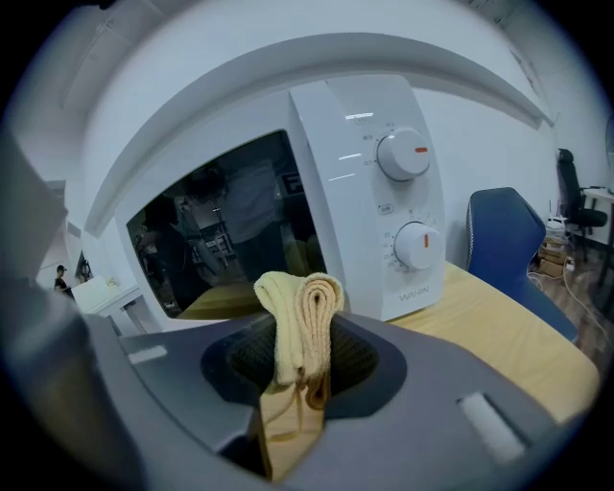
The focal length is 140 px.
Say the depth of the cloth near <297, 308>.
9.4 centimetres

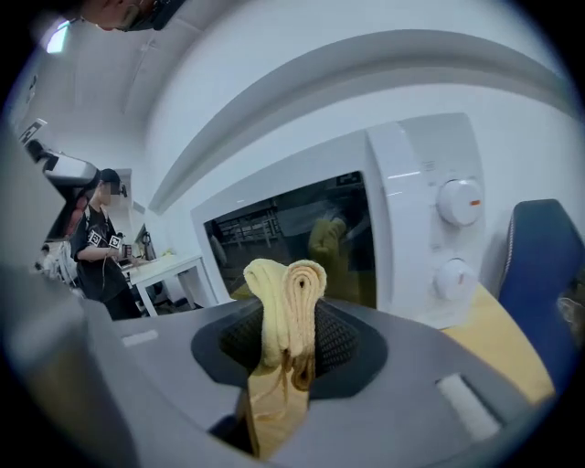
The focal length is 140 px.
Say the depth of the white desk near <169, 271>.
81.0 centimetres

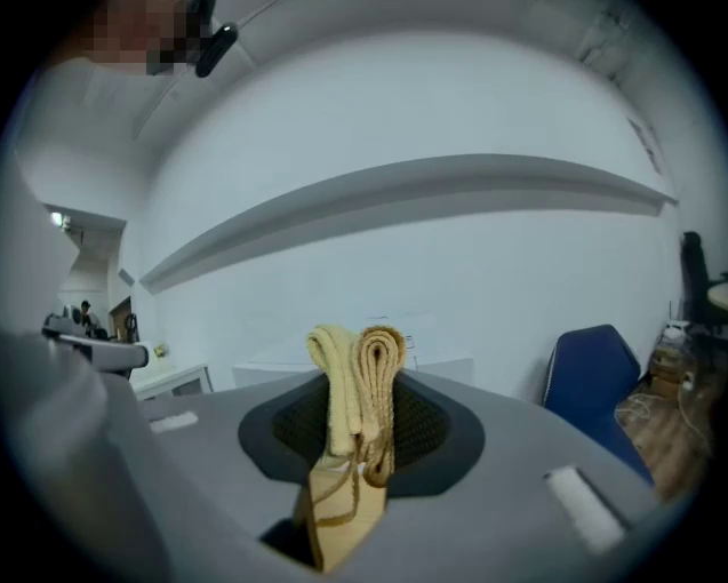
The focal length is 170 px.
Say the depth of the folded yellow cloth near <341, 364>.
8.1 centimetres

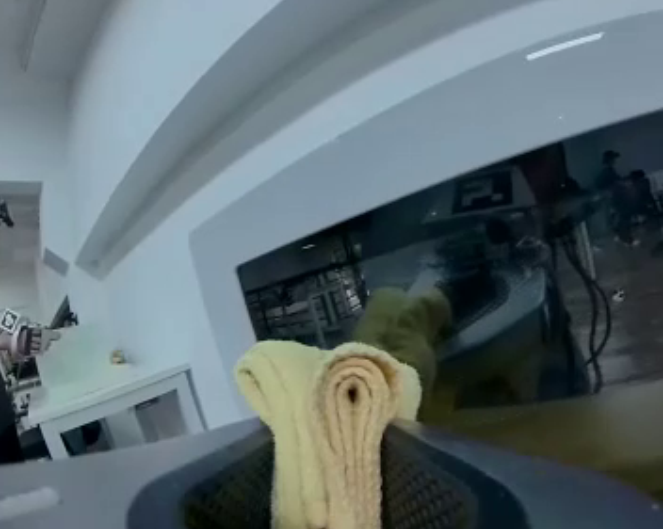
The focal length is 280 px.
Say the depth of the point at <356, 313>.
12.7 centimetres

